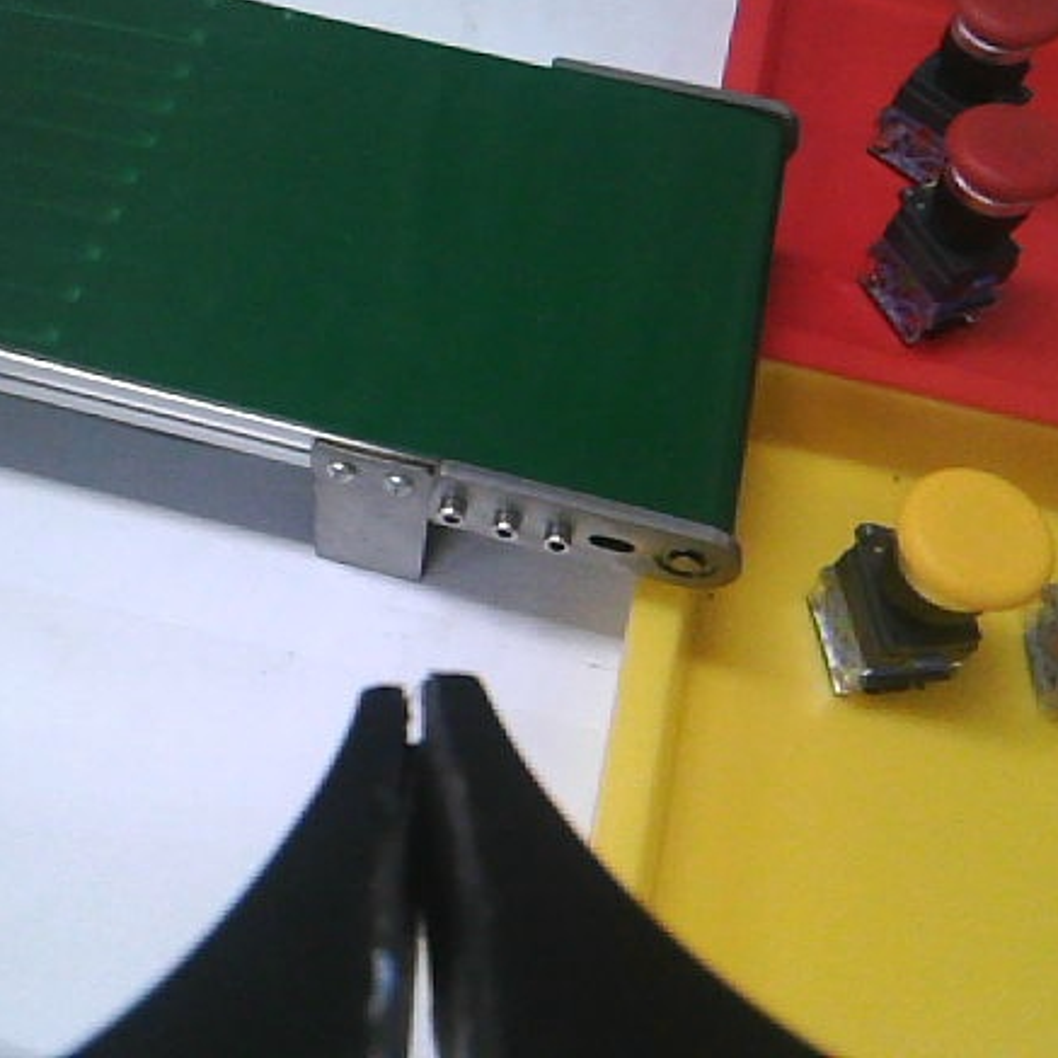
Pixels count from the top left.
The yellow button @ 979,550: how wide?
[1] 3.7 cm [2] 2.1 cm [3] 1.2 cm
[1]
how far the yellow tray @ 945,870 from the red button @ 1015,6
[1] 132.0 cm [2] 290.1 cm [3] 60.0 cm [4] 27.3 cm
[4]
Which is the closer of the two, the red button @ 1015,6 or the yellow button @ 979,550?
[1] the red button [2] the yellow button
[2]
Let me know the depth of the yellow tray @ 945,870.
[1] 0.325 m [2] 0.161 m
[1]
